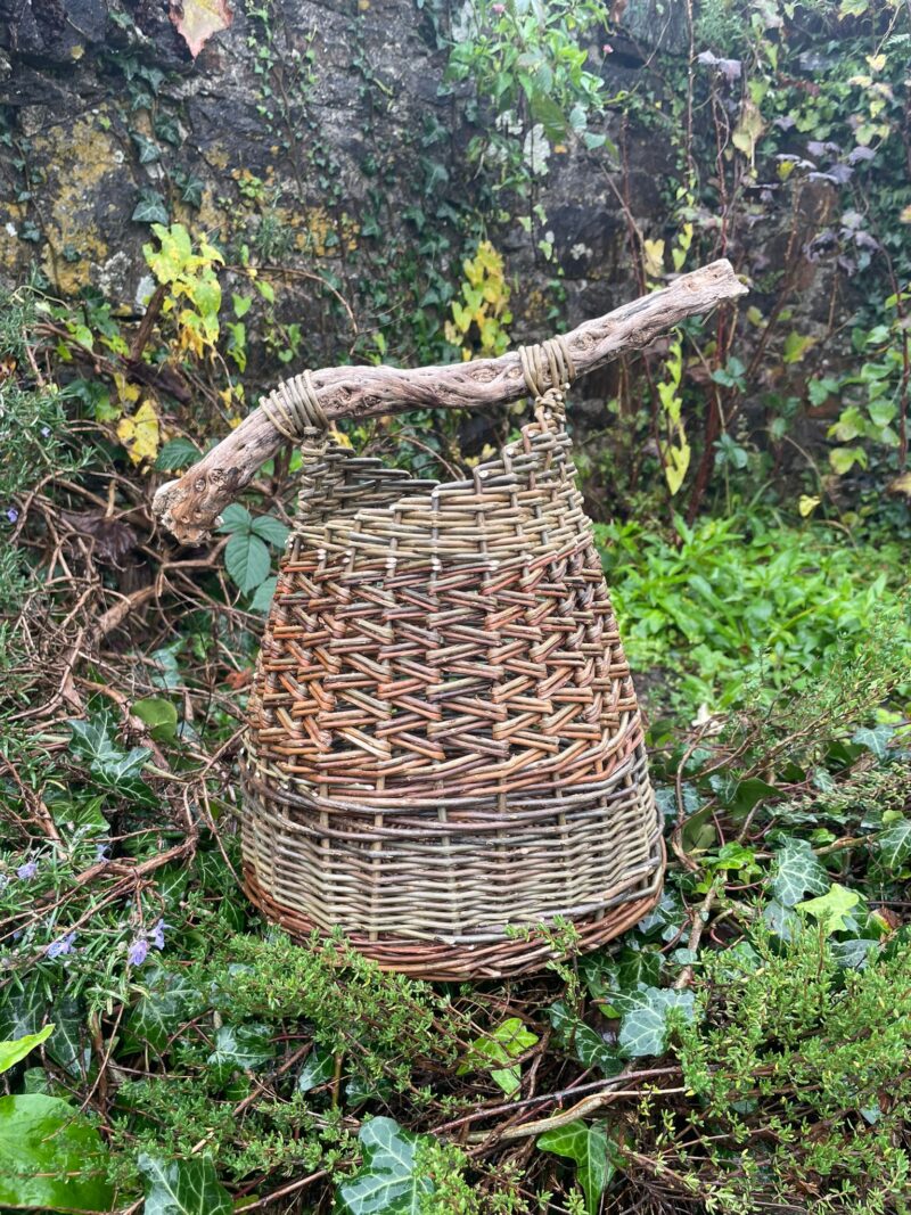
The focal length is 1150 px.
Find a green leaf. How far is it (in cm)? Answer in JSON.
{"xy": [162, 1008], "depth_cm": 69.8}
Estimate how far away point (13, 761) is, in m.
0.82
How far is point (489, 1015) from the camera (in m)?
0.66
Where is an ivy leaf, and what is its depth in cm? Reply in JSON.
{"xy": [649, 1018], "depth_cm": 65.2}
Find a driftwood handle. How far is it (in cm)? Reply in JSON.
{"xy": [431, 391], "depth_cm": 64.8}
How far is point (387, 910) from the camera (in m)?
0.64
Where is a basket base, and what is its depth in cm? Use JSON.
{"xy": [461, 958], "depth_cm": 64.3}
